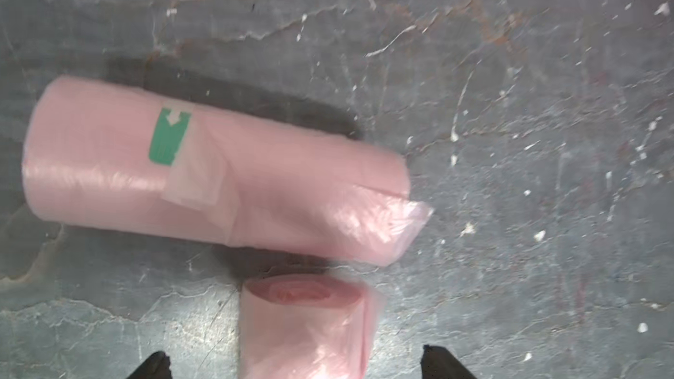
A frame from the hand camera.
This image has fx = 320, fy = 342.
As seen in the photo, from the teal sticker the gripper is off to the right.
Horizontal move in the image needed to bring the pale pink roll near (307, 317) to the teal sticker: left.
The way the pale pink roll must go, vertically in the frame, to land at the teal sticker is up.
